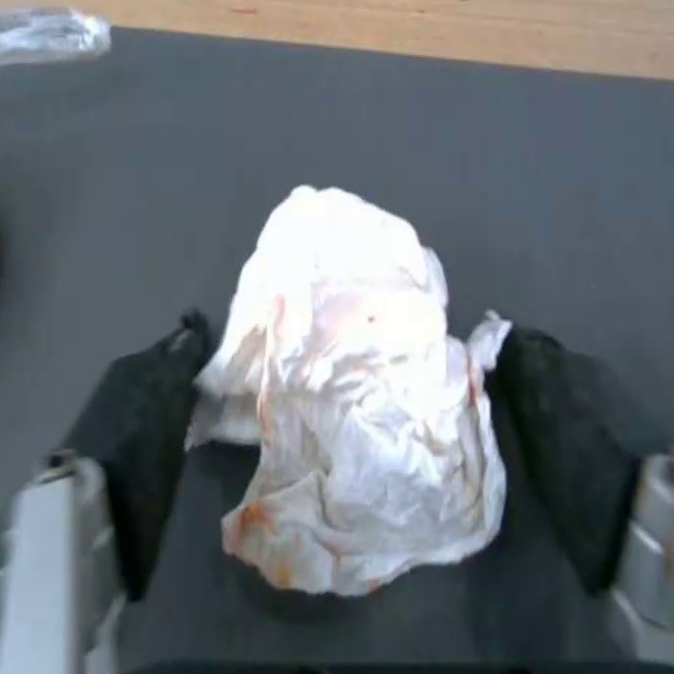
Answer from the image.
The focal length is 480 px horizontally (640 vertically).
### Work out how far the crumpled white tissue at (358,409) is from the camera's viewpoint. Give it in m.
Roughly 0.09 metres from the viewpoint.

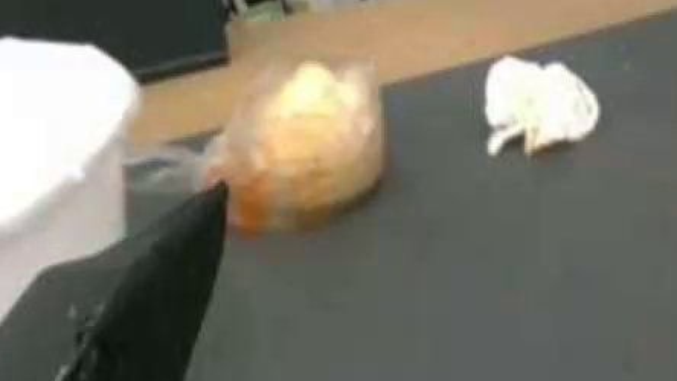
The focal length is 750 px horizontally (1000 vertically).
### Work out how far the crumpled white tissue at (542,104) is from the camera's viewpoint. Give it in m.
Roughly 0.44 metres from the viewpoint.

